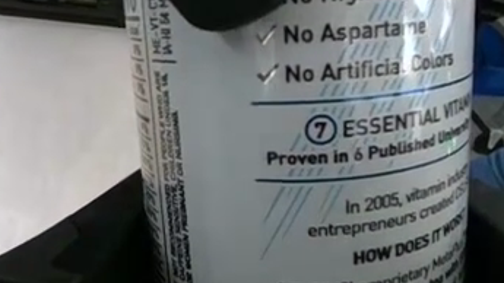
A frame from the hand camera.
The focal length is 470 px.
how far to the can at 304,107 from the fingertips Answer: Roughly 56 millimetres
